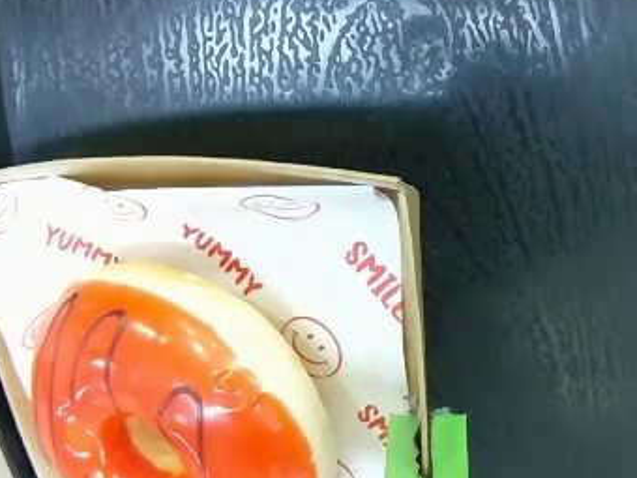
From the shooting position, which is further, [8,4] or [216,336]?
[8,4]

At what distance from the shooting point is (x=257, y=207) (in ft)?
0.489

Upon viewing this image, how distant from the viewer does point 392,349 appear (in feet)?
0.498

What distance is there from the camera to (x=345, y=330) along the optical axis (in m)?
0.153

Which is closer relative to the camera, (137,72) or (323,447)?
(323,447)

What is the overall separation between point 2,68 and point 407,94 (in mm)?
118

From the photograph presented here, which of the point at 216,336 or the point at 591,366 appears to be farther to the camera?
the point at 591,366

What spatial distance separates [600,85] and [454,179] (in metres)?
0.045

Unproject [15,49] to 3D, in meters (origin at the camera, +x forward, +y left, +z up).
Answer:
(0.181, 0.089, 0.055)

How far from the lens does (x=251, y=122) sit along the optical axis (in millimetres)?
178

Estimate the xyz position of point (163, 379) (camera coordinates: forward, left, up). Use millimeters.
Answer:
(155, 37, -32)

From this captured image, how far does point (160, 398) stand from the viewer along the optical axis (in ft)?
0.516

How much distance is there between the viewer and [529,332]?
0.186 m

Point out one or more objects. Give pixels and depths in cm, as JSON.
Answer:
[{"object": "carton", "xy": [190, 173], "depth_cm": 16.1}, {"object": "tray", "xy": [600, 89], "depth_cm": 16.0}]

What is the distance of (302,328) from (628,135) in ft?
0.318

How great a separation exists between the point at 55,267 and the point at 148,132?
0.044m

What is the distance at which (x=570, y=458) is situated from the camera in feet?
0.652

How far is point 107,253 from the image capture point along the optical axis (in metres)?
0.163
